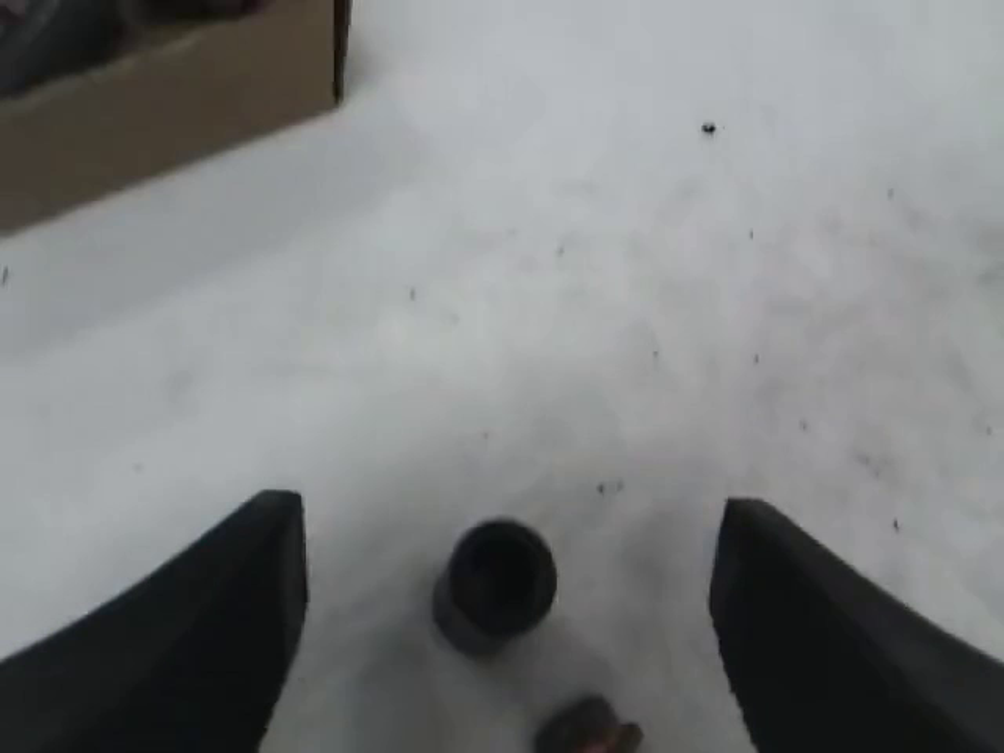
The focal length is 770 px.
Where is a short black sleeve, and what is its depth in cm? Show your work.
Location: (494, 584)
Edge pixels: (455, 550), (533, 628)
Apparent size = √((533 − 455)² + (628 − 550)²) = 110 px
Real size ≈ 1.7 cm
Depth = focal length × real size / apparent size = 770 × 1.7 / 110 = 11.9 cm
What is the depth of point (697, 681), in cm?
15.1
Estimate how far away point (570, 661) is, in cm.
14.8
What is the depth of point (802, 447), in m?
0.176
